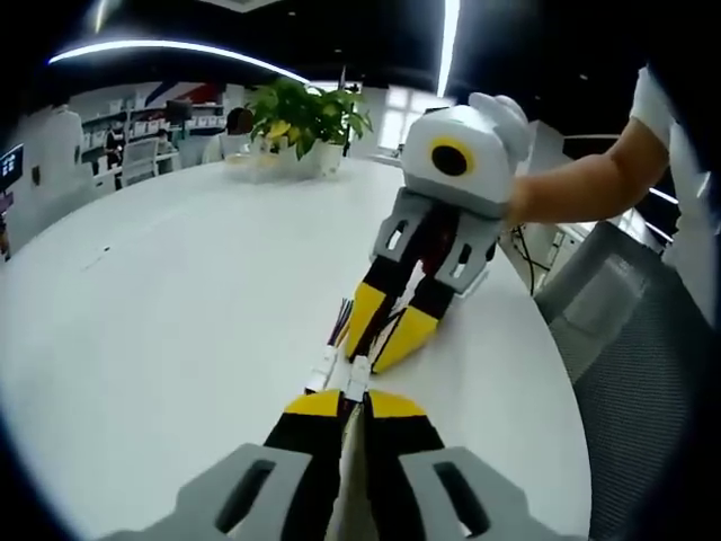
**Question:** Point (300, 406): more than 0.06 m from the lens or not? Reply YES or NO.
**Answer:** YES

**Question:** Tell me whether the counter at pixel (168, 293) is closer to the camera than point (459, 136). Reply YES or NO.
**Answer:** NO

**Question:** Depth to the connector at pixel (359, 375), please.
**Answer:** Around 0.134 m.

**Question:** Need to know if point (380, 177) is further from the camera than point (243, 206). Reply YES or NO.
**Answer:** YES

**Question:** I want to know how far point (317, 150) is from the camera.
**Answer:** 0.593 m.

